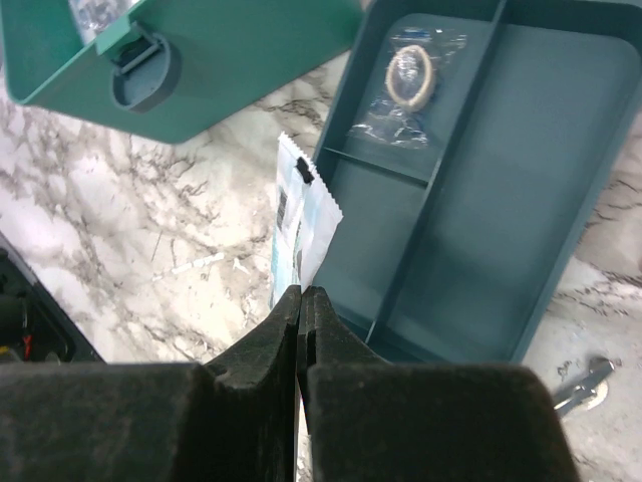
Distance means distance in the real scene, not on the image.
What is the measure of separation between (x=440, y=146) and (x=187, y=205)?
220 millimetres

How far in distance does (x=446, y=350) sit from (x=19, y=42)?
350mm

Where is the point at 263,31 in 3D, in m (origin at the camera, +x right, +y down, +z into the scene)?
(-0.035, -0.124, 0.231)

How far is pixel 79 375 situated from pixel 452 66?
260 mm

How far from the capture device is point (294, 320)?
0.105 metres

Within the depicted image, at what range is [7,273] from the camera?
0.479 m

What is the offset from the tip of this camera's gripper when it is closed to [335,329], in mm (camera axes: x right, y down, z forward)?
(10, 3, -52)

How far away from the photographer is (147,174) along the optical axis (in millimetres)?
373

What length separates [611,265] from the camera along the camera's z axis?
20.1cm

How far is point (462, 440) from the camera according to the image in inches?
1.19

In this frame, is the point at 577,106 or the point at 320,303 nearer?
the point at 320,303

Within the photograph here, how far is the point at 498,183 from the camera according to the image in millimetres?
228

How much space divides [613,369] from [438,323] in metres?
0.089

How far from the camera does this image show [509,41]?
8.92 inches

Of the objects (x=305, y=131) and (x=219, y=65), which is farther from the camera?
(x=305, y=131)

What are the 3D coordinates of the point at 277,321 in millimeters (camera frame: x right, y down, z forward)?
(-12, 21, 103)

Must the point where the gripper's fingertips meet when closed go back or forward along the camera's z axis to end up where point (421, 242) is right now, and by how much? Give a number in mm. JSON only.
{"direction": "forward", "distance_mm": 98}

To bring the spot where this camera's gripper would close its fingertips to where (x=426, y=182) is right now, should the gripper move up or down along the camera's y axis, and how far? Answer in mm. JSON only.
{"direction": "up", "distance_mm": 55}

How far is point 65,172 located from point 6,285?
0.547 ft

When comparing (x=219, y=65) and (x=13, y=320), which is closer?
(x=219, y=65)

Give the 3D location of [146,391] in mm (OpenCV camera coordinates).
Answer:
(-15, 12, 32)

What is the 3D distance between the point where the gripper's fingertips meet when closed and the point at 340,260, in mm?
125

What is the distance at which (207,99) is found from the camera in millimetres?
288

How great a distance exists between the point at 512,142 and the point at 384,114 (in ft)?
0.253

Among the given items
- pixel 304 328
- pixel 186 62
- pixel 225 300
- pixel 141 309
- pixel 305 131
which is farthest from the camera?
pixel 141 309

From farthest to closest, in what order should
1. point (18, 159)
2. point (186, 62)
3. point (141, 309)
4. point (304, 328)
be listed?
1. point (18, 159)
2. point (141, 309)
3. point (186, 62)
4. point (304, 328)

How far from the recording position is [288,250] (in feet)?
0.508
